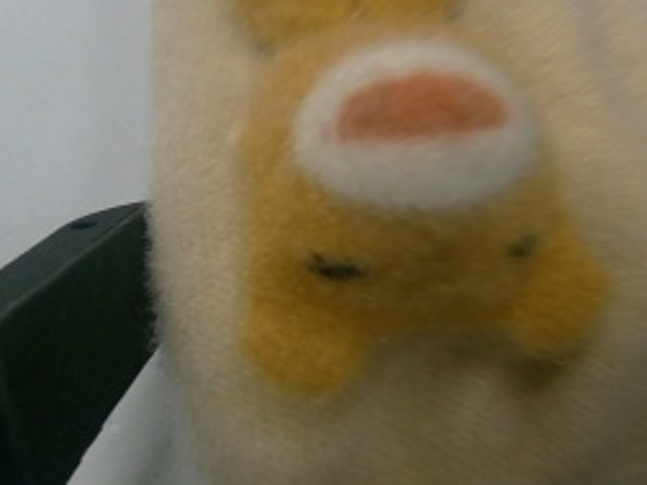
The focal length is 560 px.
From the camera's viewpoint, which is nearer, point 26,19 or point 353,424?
point 353,424

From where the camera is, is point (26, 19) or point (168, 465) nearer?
point (168, 465)

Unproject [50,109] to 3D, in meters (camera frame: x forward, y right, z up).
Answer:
(0.130, -0.059, 0.029)

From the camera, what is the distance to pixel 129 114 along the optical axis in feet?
0.418

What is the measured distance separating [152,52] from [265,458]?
9.1 cm

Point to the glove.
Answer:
(432,250)

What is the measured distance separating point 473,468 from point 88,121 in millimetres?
105

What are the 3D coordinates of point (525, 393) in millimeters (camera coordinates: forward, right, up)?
(79, 30, -22)

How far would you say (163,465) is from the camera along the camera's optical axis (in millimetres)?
109

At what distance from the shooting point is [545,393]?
79mm

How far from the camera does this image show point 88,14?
0.441ft

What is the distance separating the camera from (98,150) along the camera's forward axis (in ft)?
0.414

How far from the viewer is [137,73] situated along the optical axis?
13.0 centimetres

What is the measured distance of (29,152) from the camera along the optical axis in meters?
0.128

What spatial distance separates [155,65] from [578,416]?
10.4cm

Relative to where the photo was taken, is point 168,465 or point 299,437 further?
point 168,465

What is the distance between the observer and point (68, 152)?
127 mm
